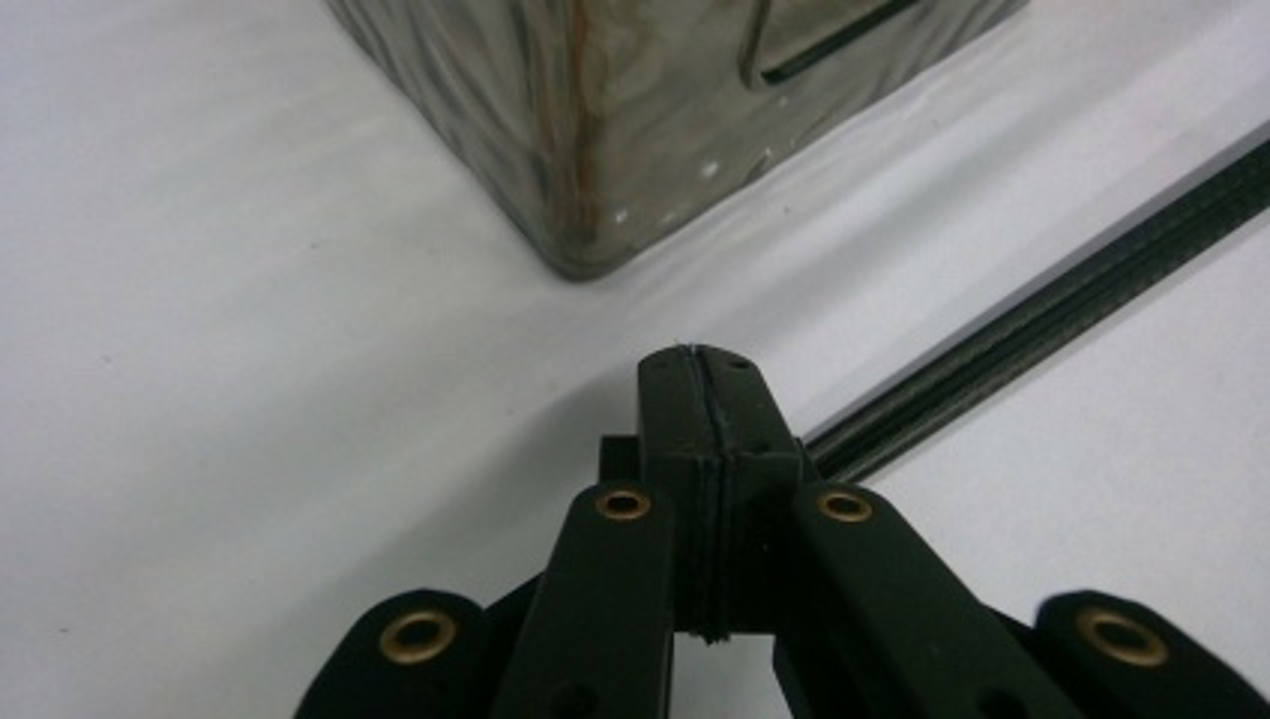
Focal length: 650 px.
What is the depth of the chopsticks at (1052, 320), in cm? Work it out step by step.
True span ≈ 1.2 cm
Endpoints: (1035, 294), (1068, 344)
Span in the image = √((1068 − 1035)² + (344 − 294)²) = 60 px
Depth = focal length × true span / span in the image = 650 × 1.2 / 60 = 13.0 cm
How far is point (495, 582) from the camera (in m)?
0.105
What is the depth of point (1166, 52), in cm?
16.3
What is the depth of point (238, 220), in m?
0.131
